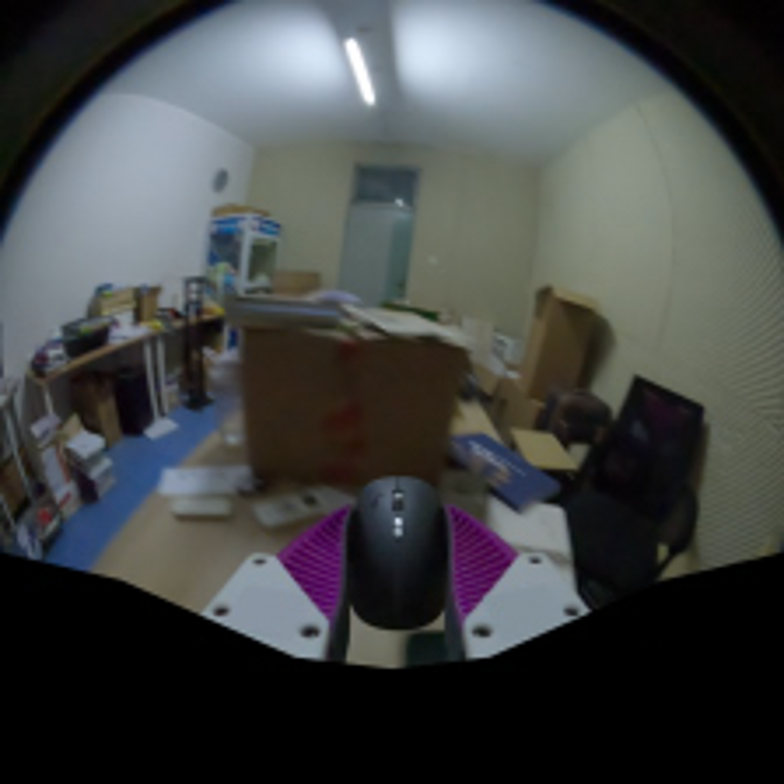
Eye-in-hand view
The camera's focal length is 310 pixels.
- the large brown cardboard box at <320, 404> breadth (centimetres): 38.7
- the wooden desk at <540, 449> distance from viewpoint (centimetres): 139.7
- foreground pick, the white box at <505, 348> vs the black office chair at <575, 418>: black office chair
